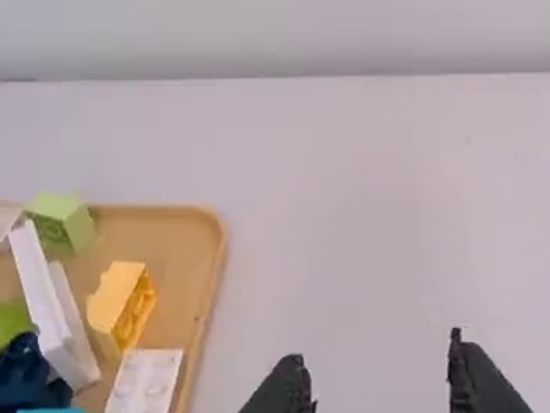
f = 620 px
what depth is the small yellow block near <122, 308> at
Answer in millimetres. 346 millimeters
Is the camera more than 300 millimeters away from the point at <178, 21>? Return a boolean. true
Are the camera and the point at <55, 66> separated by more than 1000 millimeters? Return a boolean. false
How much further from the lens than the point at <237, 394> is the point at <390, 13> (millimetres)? 198 millimeters
